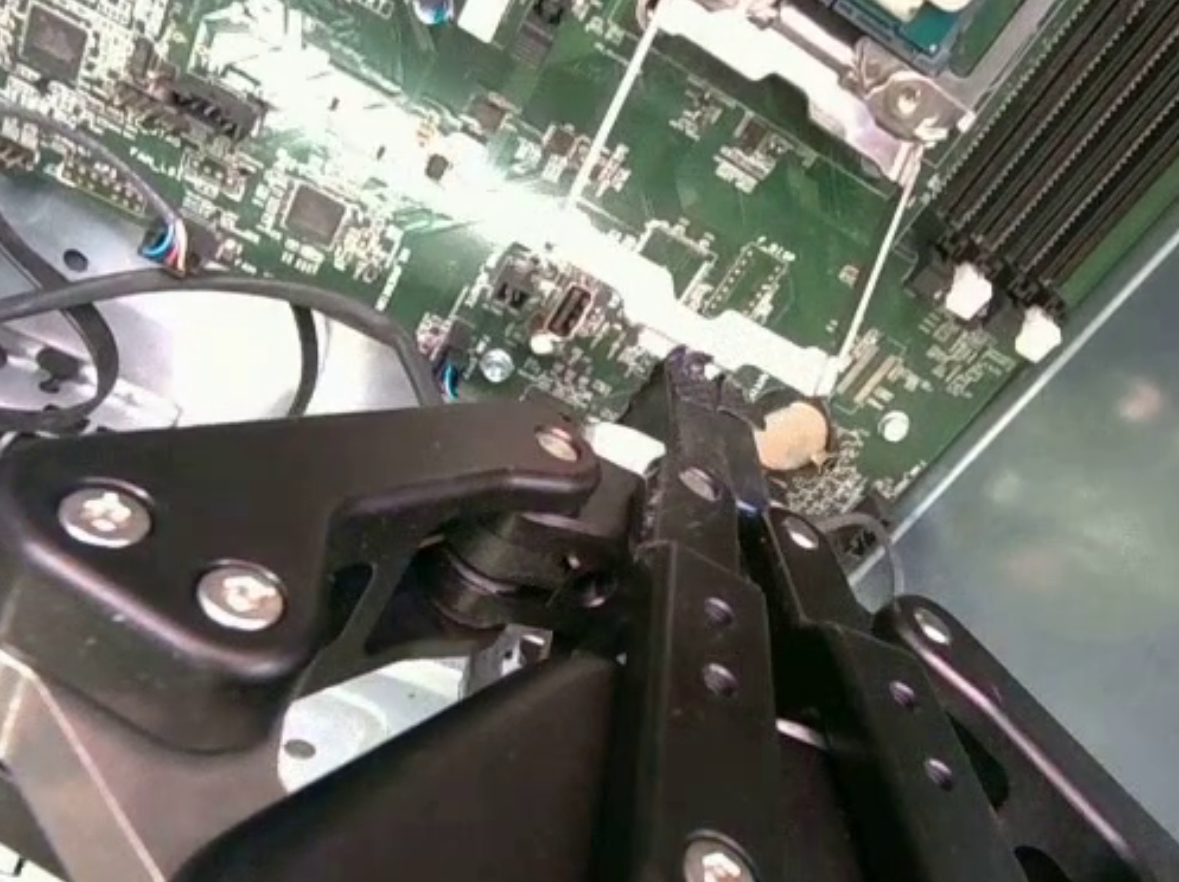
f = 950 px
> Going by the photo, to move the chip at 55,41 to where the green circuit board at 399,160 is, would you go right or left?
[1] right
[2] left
1
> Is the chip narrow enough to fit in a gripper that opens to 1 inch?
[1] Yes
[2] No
1
